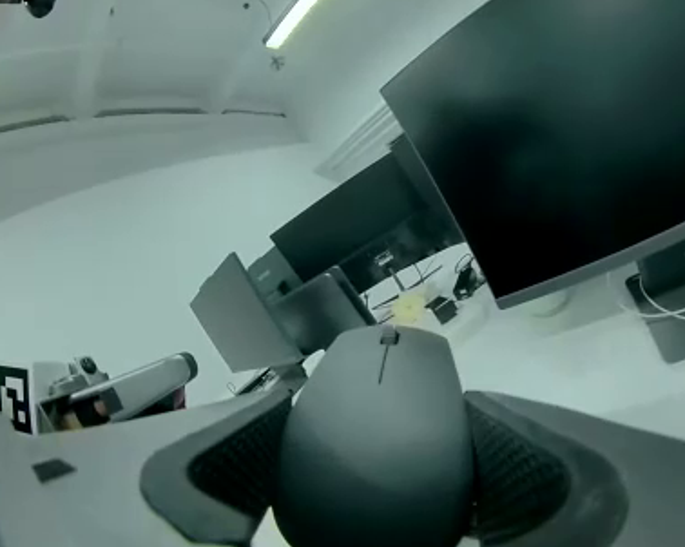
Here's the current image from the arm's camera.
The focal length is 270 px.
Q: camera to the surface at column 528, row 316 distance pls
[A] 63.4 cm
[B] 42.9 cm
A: B
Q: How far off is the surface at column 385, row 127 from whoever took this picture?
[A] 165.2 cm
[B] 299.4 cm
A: B
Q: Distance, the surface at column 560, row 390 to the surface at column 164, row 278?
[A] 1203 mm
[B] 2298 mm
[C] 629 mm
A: B
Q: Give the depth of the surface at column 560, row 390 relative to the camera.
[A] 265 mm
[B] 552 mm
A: A
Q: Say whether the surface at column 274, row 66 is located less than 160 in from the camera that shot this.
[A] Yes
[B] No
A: A
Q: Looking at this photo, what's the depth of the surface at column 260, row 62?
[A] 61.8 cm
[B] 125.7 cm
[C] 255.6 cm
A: C
